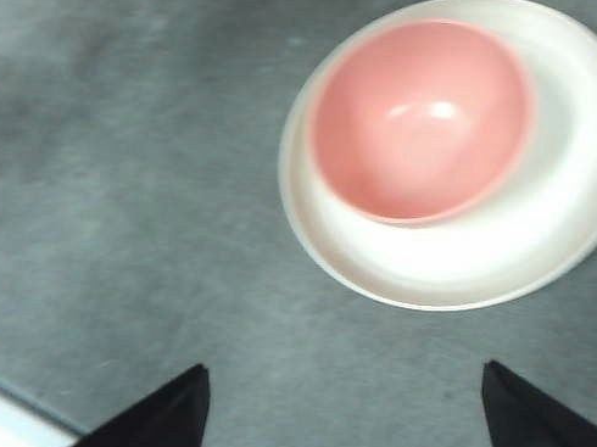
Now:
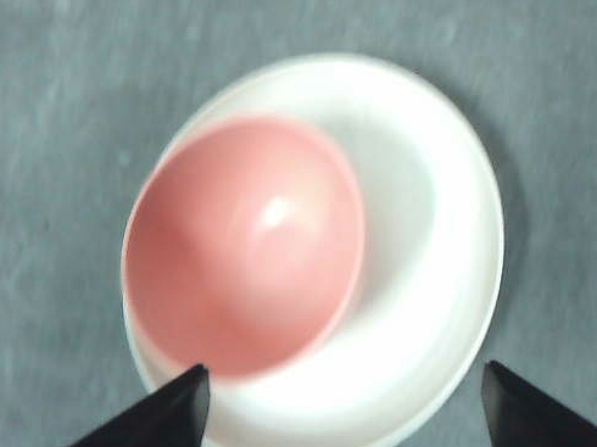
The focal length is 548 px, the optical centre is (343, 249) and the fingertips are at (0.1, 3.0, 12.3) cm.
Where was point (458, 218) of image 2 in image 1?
[592, 153]
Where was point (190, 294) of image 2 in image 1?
[348, 154]
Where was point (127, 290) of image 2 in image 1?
[312, 132]
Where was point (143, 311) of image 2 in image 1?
[318, 151]
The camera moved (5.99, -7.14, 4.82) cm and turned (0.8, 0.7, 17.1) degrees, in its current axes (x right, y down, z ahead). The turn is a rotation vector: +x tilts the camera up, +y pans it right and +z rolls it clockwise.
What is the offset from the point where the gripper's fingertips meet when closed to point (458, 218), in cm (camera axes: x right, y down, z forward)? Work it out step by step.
In image 1: (592, 153)
Lens distortion: small
With the camera's turn undone = (592, 153) rotated by (-0.8, -0.7, -17.1) degrees = (546, 94)
Parallax in y = 94 - 218 = -124 px
Pixels from centre = 94 - 249 = -155 px
Depth = (focal length · move down - pixels from centre · move ahead) / parallax = (548 · (-7.14) - (-155) · 4.82) / (-124) = (-3912.72 - (-747.1)) / (-124) = -3165.62 / (-124) = 25.5 cm
Right of the camera = (x - centre x) · depth / focal length = (458 - 343) · 25.5 / 548 = 5.4 cm
Down from the camera = (y - centre y) · depth / focal length = (218 - 249) · 25.5 / 548 = -1.4 cm
Offset = (right, down, depth) - fingertips = (5.4, -1.4, 25.5) - (0.1, 3.0, 12.3) = (5.3, -4.4, 13.2) cm
Between the fingers? no
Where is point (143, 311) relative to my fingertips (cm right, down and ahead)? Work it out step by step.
In image 1: (318, 151)
Lens distortion: small
With the camera's turn undone = (318, 151) rotated by (-0.8, -0.7, -17.1) degrees = (285, 171)
Parallax in x = 285 - 143 = 142 px
Pixels from centre = 285 - 343 = -58 px
Depth = (focal length · move right - pixels from centre · move ahead) / parallax = (548 · 5.99 - (-58) · 4.82) / 142 = (3282.52 - (-279.56)) / 142 = 3562.08 / 142 = 25.1 cm
Right of the camera = (x - centre x) · depth / focal length = (143 - 343) · 25.1 / 548 = -9.2 cm
Down from the camera = (y - centre y) · depth / focal length = (311 - 249) · 25.1 / 548 = 2.8 cm
Offset = (right, down, depth) - fingertips = (-9.2, 2.8, 25.1) - (0.1, 3.0, 12.3) = (-9.3, -0.2, 12.8) cm
Between the fingers? no
